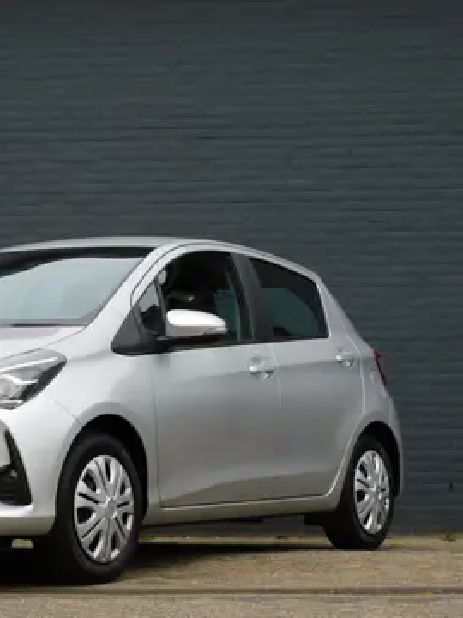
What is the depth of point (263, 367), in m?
8.454
